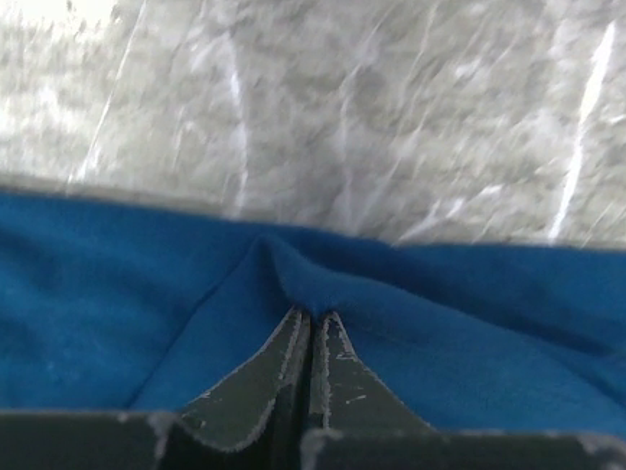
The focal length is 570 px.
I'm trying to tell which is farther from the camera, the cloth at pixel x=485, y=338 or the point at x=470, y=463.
The cloth at pixel x=485, y=338 is farther.
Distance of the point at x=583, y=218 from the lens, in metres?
0.215 m or so.
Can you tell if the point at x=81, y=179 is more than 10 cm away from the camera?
yes
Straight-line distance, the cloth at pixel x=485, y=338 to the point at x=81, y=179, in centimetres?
About 15.0 cm apart.
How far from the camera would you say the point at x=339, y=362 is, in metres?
0.103 m.
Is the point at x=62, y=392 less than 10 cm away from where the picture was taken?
no
